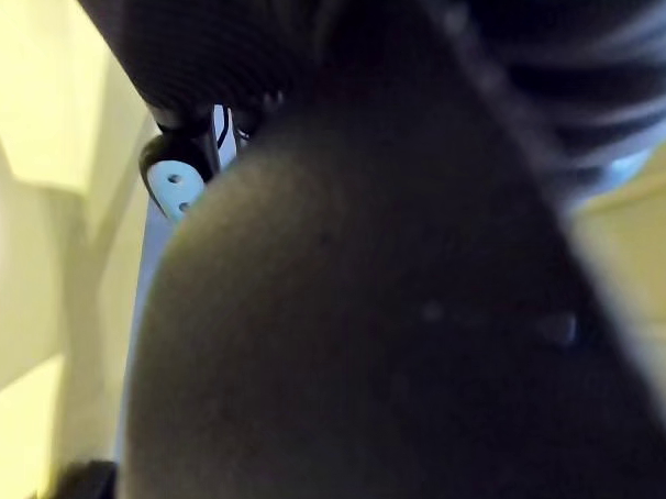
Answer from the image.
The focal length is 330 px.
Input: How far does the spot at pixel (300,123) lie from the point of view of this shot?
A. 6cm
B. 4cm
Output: A
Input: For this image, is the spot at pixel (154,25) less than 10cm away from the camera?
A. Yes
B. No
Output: A
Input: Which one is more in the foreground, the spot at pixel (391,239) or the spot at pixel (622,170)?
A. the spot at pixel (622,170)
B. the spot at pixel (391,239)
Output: B
